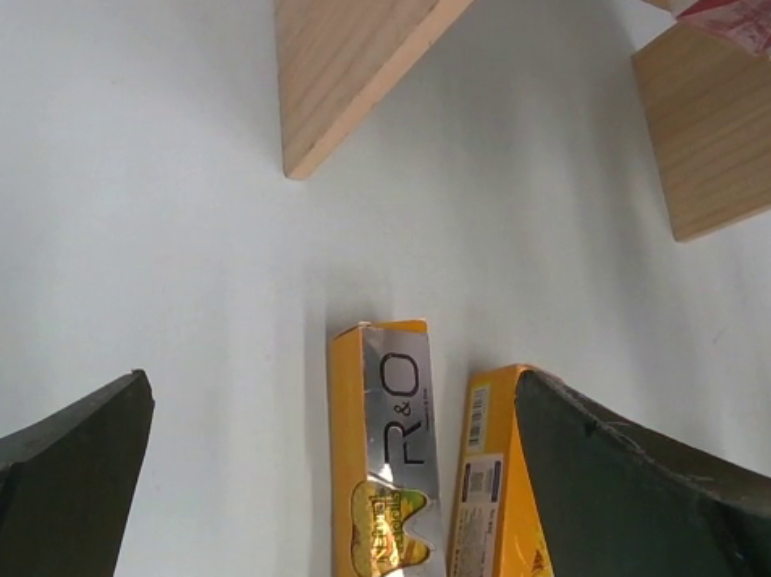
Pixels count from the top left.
1. In the approach direction, what's the distance between the fingertips and the silver carton seen at (x=395, y=518)?
1.8 inches
2. Before grasping the silver carton seen at (x=395, y=518), should you move the gripper right? True or false?
true
